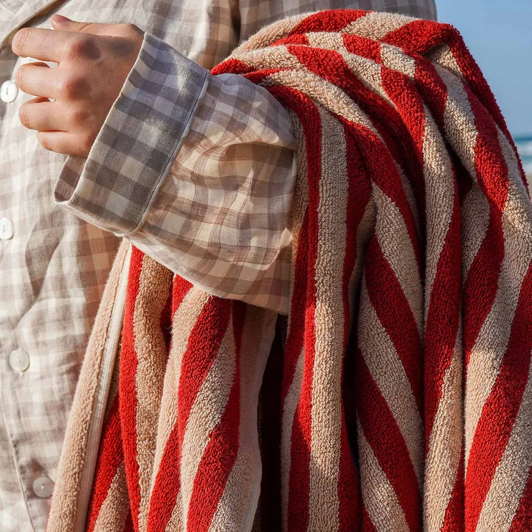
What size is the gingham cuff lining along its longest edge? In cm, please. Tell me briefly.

I make the gingham cuff lining about 13.5 cm.

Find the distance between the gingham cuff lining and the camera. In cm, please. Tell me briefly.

About 60.4 cm.

